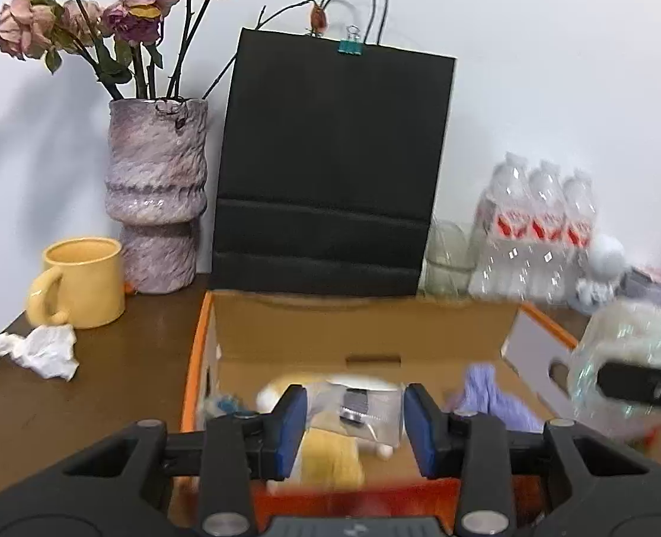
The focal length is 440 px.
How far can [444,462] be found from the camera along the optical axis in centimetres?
9.6

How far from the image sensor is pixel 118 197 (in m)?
0.475

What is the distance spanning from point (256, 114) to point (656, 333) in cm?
43.3

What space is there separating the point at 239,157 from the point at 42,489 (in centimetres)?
45.4

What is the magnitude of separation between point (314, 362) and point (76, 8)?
48.7 centimetres

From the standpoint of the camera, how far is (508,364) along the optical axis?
45.5cm

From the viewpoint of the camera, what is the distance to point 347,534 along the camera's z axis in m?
0.056

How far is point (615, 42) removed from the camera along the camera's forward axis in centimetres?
54.9

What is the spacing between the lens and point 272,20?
512mm

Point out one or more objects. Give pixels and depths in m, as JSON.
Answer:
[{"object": "open cardboard box", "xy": [360, 322], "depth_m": 0.419}, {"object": "purple cloth", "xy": [490, 393], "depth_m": 0.342}, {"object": "crumpled white tissue", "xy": [31, 352], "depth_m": 0.345}, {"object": "black paper bag", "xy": [330, 168], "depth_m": 0.495}, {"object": "yellow mug", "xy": [78, 290], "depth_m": 0.409}, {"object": "yellow plush toy", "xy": [330, 459], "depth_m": 0.242}]

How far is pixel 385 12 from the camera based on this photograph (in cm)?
53.1

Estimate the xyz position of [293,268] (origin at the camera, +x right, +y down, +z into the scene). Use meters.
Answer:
(-0.044, 0.000, 0.523)

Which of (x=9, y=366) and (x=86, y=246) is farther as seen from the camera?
(x=86, y=246)

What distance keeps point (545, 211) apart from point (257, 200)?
40.6cm

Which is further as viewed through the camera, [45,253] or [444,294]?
[444,294]

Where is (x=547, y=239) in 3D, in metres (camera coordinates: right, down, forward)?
(0.320, -0.046, 0.602)

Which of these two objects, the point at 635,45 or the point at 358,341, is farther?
the point at 635,45

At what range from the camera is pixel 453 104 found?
1.909ft
